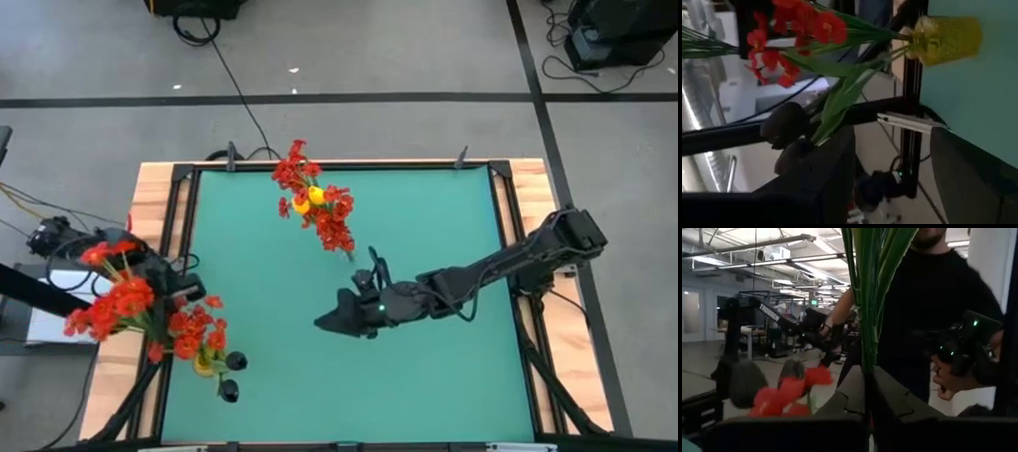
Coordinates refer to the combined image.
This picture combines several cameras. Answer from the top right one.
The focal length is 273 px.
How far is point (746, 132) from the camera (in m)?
0.480
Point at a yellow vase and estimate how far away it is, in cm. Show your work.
Location: (948, 39)
Edge pixels: (910, 40), (981, 40)
Apparent size = 981 - 910 = 71 px
True size: about 9.7 cm
Depth = focal length * true size / apparent size = 273 * 9.7 / 71 = 37.3 cm
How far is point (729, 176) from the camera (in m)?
4.309
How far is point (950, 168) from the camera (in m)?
0.085
